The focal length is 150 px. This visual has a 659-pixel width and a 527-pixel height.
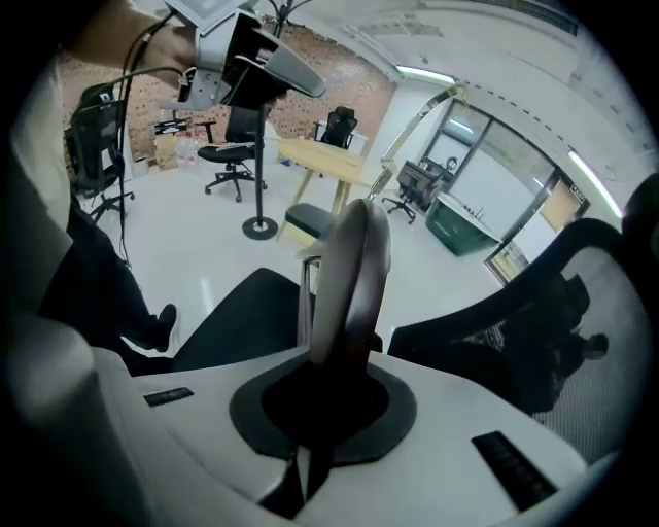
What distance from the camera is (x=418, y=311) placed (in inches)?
62.27

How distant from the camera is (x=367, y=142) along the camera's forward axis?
4616 millimetres

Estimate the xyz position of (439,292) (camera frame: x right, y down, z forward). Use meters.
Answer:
(1.585, 0.412, 1.884)

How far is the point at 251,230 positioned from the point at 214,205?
0.73 m

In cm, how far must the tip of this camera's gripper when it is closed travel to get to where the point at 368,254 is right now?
7.1

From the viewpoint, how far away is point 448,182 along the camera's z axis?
3.61 metres

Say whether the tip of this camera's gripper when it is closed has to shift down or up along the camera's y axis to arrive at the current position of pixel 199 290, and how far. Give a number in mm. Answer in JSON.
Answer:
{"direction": "down", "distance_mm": 162}

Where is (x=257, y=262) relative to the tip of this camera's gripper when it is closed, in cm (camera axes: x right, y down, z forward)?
(-59.6, -5.6, 123.9)

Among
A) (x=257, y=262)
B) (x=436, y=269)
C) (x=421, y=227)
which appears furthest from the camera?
(x=421, y=227)

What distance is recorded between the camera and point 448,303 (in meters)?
1.81

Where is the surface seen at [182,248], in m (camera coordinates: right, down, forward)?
(-1.350, -0.140, 1.183)

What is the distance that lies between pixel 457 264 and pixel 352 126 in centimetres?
361.5

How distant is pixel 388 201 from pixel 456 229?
5.216 ft

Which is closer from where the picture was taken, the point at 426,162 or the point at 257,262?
the point at 257,262

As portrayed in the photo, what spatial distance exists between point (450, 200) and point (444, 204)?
98.1 cm

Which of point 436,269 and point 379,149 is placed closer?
point 436,269

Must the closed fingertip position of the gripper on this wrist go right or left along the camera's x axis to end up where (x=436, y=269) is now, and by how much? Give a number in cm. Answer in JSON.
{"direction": "right", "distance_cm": 179.8}

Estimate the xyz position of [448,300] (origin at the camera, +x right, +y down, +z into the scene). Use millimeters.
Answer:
(1741, 520, 1853)

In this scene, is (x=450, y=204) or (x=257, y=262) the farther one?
(x=450, y=204)

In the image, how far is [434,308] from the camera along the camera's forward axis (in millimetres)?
1671

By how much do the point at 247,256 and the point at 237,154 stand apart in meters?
1.15

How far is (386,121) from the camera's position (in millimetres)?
4016

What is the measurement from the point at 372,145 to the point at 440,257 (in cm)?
479.7

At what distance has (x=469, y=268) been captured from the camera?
105.91 inches

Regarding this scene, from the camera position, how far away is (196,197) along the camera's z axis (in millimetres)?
1644

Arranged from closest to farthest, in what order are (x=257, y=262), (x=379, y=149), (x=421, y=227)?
(x=257, y=262) < (x=421, y=227) < (x=379, y=149)

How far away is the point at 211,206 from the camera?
1623 millimetres
